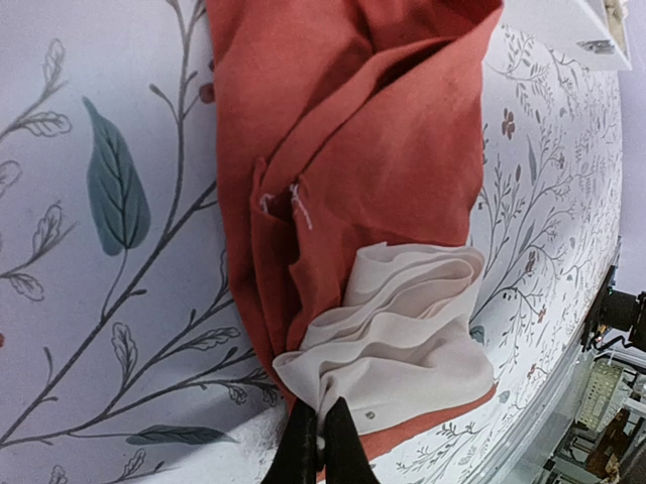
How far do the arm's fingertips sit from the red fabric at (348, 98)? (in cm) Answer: 8.7 centimeters
